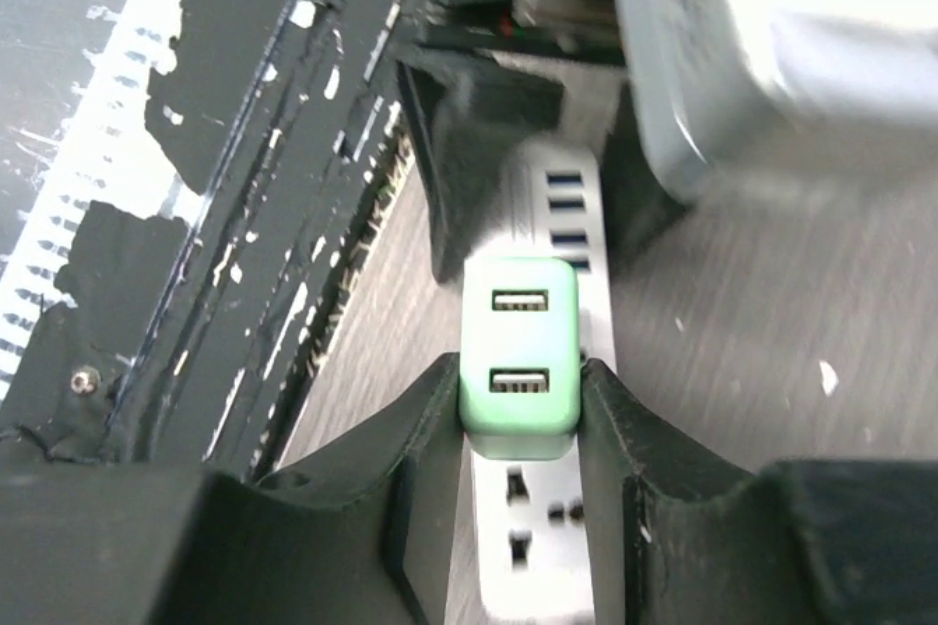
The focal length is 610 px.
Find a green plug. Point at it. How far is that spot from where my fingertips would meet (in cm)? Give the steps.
Where the fingertips would meet: pixel (518, 370), depth ~ 14.9 cm
Green plug: pixel (519, 360), depth ~ 12.6 cm
Forward = object depth - fingertip depth = 12.6 - 14.9 = -2.3 cm
Right of the fingertips ~ 0.1 cm
Down from the fingertips ~ -0.5 cm
Straight-line distance = sqrt(forward**2 + right**2 + down**2) = sqrt((-2.3)**2 + 0.1**2 + (-0.5)**2) = 2.4 cm
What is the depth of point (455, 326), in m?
0.245
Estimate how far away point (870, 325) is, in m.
0.242
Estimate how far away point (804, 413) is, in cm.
24.0
